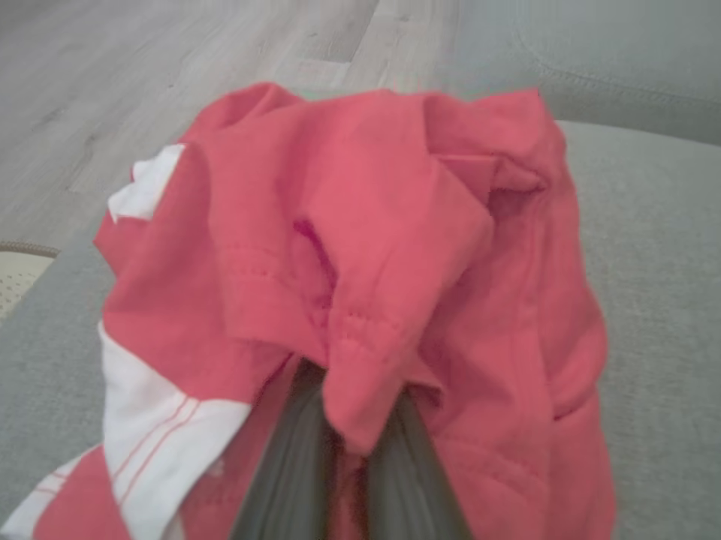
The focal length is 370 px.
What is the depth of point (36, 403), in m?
0.137
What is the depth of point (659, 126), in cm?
33.3
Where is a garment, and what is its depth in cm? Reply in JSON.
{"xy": [391, 247], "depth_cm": 7.4}
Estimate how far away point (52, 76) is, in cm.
96.7
